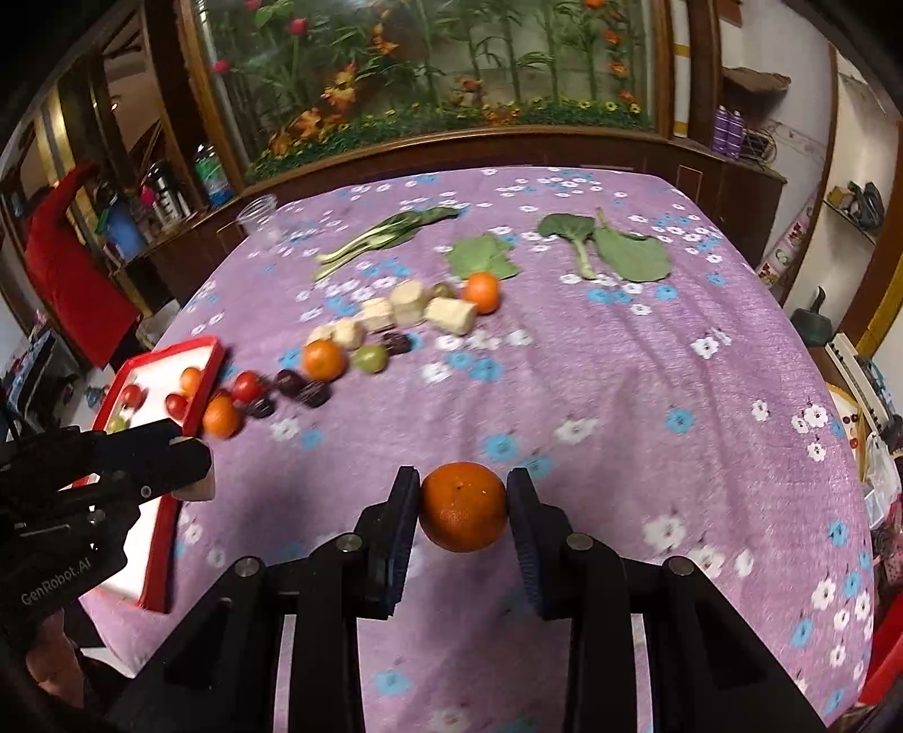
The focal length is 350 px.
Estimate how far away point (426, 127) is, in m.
1.042
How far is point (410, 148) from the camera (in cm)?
105.3
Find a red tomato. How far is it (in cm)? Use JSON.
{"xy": [249, 388], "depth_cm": 26.5}
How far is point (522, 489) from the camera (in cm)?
10.4
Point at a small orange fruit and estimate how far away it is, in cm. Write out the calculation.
Position in the image: (324, 362)
Opposite edges: (324, 339), (324, 381)
Size in pixels = 381 - 339 = 42 px
Real size ≈ 3.4 cm
Depth = focal length * real size / size in pixels = 350 * 3.4 / 42 = 28.3 cm
